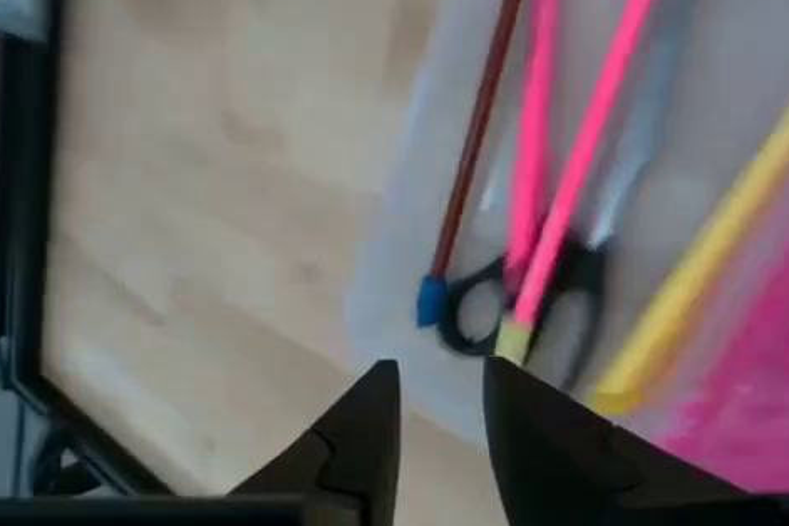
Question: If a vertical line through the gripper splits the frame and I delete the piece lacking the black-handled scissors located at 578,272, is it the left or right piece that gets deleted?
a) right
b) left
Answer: b

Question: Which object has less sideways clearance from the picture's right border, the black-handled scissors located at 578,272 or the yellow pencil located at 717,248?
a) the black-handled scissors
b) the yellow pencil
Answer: b

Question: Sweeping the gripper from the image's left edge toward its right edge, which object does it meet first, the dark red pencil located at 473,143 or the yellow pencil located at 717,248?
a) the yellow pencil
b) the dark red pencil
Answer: b

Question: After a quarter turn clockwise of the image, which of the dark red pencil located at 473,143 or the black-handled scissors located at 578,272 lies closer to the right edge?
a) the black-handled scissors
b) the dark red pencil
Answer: b

